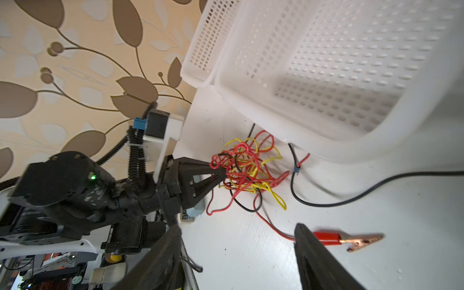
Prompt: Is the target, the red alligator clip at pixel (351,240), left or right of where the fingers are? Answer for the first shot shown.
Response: right

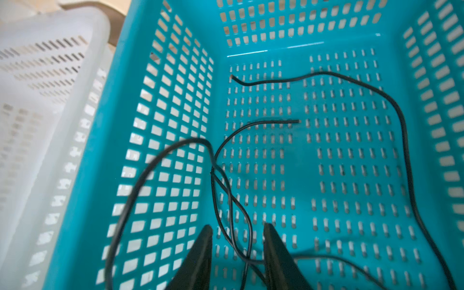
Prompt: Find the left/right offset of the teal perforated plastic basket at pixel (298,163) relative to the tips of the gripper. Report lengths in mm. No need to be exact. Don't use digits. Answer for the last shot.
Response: right by sixty-three millimetres

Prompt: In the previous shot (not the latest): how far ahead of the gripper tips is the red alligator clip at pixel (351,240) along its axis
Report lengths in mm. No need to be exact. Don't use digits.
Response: forty-three millimetres

